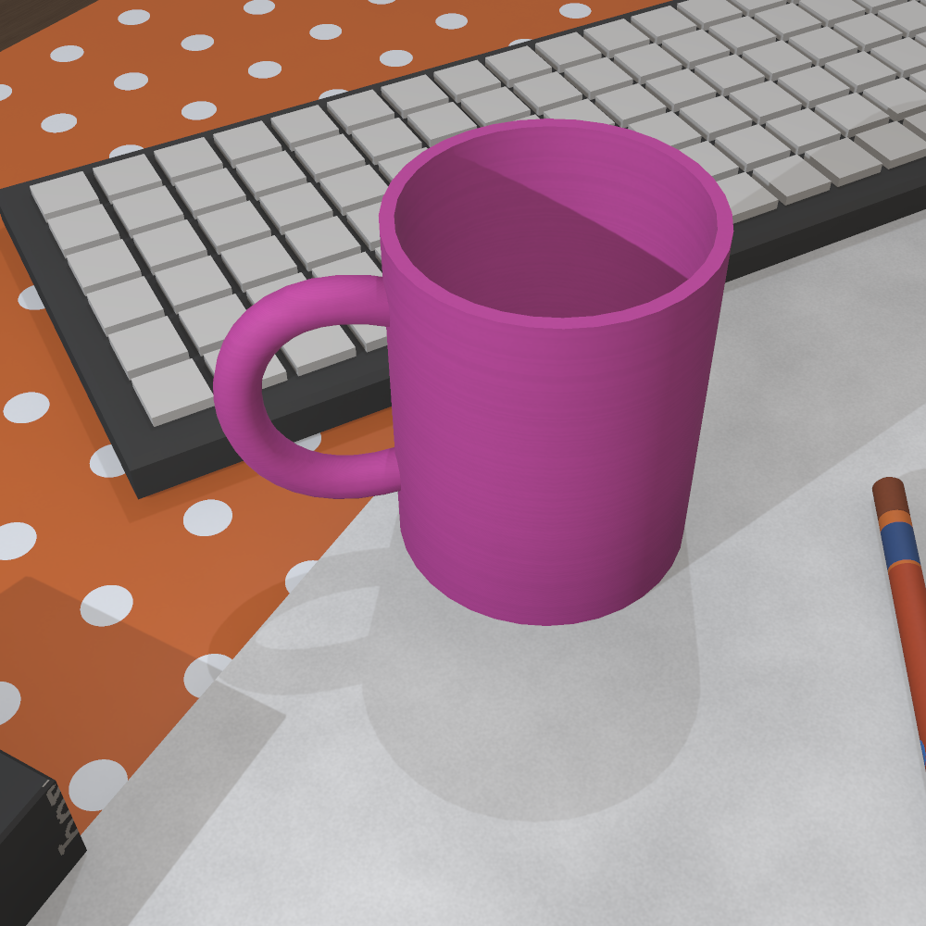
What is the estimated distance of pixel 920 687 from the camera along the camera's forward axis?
0.272 m

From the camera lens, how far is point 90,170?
1.304 ft

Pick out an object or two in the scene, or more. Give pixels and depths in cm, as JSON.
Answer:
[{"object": "mug", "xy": [512, 405], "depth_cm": 24.5}]

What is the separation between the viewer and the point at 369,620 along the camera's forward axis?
0.294m

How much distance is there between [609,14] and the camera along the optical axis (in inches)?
19.26

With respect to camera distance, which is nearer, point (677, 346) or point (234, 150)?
point (677, 346)

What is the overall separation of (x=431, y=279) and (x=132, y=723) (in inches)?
4.51

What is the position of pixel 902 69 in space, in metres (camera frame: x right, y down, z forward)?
(0.142, -0.127, 0.427)

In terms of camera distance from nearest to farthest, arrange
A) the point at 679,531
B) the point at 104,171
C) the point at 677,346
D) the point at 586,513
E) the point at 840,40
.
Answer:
the point at 677,346, the point at 586,513, the point at 679,531, the point at 104,171, the point at 840,40

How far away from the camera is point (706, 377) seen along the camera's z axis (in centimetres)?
26.6

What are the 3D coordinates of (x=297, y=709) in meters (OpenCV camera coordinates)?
(-0.035, 0.052, 0.278)

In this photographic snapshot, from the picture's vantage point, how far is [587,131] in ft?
0.901

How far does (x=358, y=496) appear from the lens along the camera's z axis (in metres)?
0.294

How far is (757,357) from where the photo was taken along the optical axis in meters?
0.353

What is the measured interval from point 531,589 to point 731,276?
0.446 ft

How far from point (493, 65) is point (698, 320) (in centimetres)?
21.7

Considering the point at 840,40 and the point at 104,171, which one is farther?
the point at 840,40
